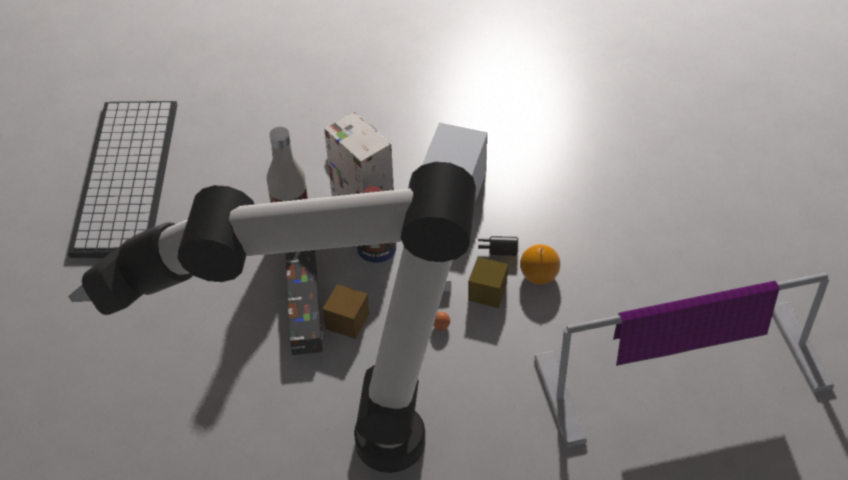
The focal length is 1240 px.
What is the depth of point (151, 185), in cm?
209.8
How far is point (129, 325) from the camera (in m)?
1.929
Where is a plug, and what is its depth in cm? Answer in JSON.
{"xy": [501, 245], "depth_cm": 198.4}
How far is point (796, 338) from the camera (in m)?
1.876
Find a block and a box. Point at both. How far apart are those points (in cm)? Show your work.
Block: pixel (487, 282), depth ~ 190.8 cm
Box: pixel (303, 302), depth ~ 190.6 cm
Difference in the image plane ~ 28.4 cm
Depth difference = 190.8 - 190.6 = 0.2 cm
Distance = sqrt(difference in the image plane**2 + depth difference**2) = sqrt(28.4**2 + 0.2**2) = 28.4 cm
